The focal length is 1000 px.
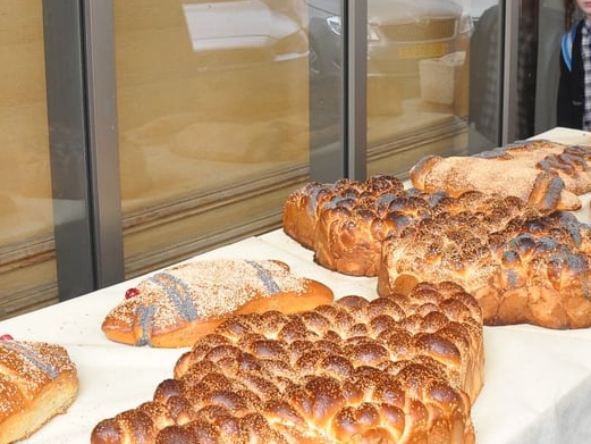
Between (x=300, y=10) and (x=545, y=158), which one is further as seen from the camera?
(x=300, y=10)

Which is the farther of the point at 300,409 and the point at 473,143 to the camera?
the point at 473,143

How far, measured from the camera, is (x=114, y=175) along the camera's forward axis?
3.57 m

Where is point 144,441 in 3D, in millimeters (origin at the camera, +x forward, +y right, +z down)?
(1590, -231, 334)

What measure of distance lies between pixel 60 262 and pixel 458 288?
6.26ft

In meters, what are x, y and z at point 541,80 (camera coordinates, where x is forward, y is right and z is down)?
(6.11, 1.53, -0.88)

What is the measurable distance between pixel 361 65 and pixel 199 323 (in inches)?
102

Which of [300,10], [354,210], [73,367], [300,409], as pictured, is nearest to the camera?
[300,409]

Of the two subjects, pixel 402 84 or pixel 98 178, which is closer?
pixel 98 178

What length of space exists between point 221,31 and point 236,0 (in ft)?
0.46

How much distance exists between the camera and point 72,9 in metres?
3.40

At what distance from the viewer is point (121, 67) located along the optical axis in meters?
3.68

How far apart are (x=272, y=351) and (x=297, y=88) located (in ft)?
9.00

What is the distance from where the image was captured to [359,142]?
15.3 feet

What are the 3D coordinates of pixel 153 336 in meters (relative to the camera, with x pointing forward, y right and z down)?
(2.19, -0.30, 0.24)

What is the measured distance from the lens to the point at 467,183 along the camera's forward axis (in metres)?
3.27

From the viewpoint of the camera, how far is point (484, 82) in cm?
564

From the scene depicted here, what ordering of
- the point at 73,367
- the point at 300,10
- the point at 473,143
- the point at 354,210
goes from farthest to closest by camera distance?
the point at 473,143 → the point at 300,10 → the point at 354,210 → the point at 73,367

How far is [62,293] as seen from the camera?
12.1 ft

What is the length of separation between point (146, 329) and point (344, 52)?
8.49 feet

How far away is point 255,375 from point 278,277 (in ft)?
2.22

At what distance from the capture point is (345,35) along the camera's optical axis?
4.51 metres

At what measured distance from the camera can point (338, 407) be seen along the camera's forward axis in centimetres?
167
